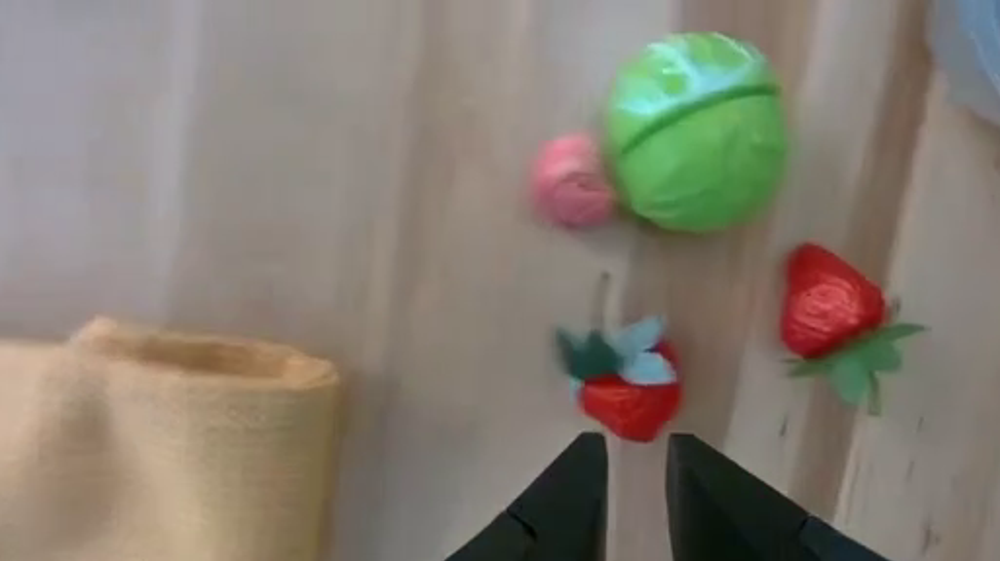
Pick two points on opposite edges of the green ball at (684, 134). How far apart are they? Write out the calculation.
Real size ≈ 4.6 cm
Edge pixels: (605, 148), (783, 118)
Size in pixels = √((783 − 605)² + (148 − 118)²) = 181 px
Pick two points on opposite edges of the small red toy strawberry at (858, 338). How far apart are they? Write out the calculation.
Real size ≈ 3.7 cm
Edge pixels: (785, 298), (901, 362)
Size in pixels = √((901 − 785)² + (362 − 298)²) = 132 px
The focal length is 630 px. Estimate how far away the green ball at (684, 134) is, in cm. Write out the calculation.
Depth = focal length × real size / size in pixels = 630 × 4.6 / 181 = 16.0 cm
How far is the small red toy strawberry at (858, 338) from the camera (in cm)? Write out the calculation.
Depth = focal length × real size / size in pixels = 630 × 3.7 / 132 = 17.7 cm
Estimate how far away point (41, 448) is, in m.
0.147
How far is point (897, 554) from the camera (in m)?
0.220
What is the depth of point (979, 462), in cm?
21.9
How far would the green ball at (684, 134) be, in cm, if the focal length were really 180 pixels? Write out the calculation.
Depth = focal length × real size / size in pixels = 180 × 4.6 / 181 = 4.6 cm
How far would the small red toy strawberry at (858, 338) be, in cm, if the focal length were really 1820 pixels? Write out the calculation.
Depth = focal length × real size / size in pixels = 1820 × 3.7 / 132 = 51.0 cm
